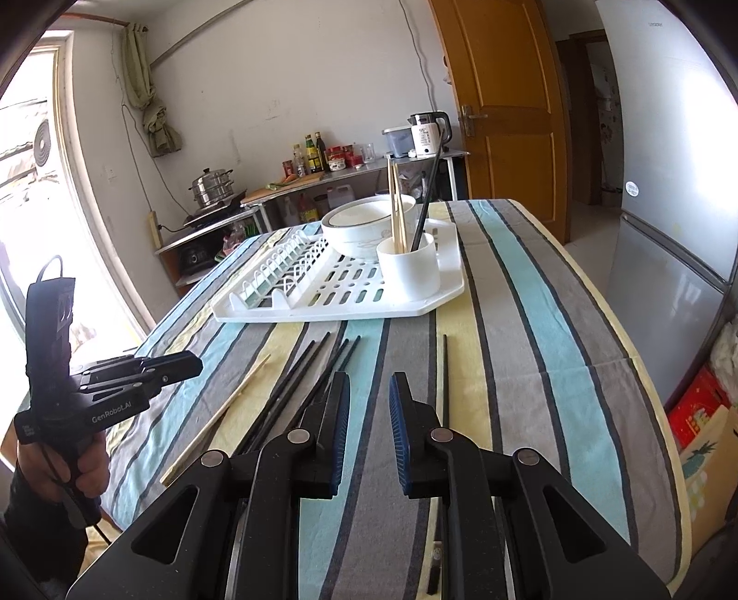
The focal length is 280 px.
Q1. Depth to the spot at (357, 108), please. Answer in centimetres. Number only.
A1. 144.3

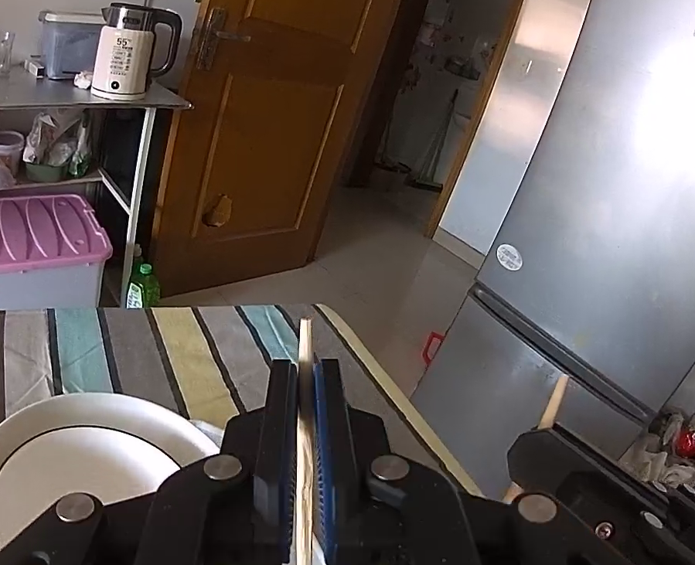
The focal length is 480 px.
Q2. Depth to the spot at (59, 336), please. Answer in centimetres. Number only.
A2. 37.6

